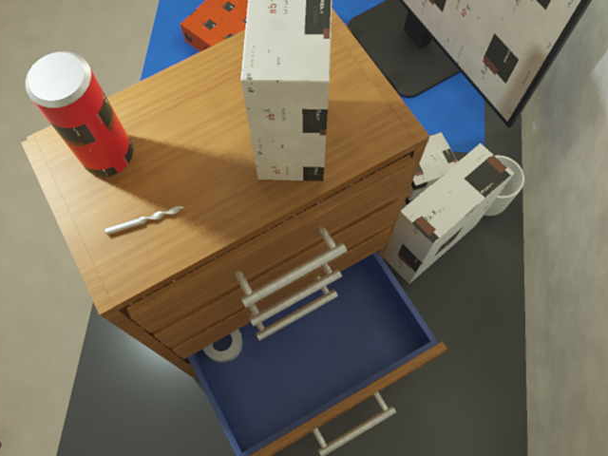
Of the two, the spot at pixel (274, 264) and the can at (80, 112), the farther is the spot at pixel (274, 264).
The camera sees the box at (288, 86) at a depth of 43 cm.
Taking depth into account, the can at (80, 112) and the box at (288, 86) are 18 cm apart.
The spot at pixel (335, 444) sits 80 cm from the camera.
